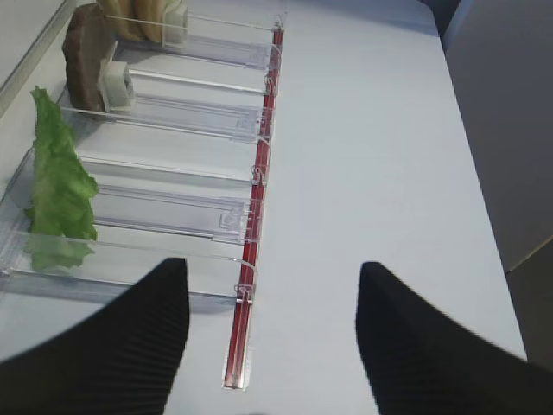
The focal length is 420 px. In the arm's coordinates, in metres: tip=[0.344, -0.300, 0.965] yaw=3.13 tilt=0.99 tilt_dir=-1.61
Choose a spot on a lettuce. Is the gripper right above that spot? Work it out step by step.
Lettuce: at (60, 186)
Going straight down, the gripper lands at: (261, 405)
Offset right in the image ≈ -0.149 m
Offset up in the image ≈ 0.130 m
Image right, in the arm's axes = (cos(yaw), sin(yaw)) = (cos(3.13), sin(3.13)) = (-1.000, 0.012)
Image up, in the arm's axes = (-sin(yaw), cos(yaw)) = (-0.012, -1.000)
Move = offset right × image right + offset up × image up = -0.149 × (-1.000, 0.012) + 0.130 × (-0.012, -1.000) = (0.147, -0.132) m
Goal = tip + move = (0.344, -0.300) + (0.147, -0.132) = (0.491, -0.432) m
Distance to move = √(0.147² + (-0.132)²) = 0.198 m
Lined up (within 0.02 m)? 0.198 ≥ 0.02, so no
